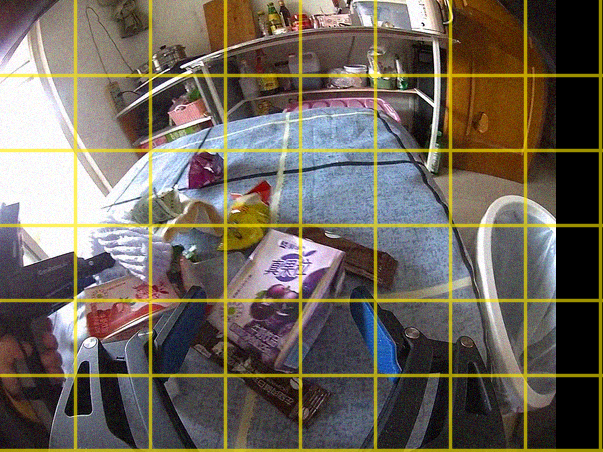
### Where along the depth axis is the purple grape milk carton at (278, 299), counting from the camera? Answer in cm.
10.0

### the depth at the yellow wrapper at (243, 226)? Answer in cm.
16.8

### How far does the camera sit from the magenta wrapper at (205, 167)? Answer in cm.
24.8

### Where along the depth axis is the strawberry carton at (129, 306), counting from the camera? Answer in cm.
11.2

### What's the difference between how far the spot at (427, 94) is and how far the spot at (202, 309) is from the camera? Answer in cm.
59.7

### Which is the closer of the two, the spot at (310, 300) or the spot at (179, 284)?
spot at (310, 300)

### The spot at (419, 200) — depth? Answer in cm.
16.3

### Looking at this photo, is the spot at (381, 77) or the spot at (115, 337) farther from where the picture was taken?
spot at (381, 77)

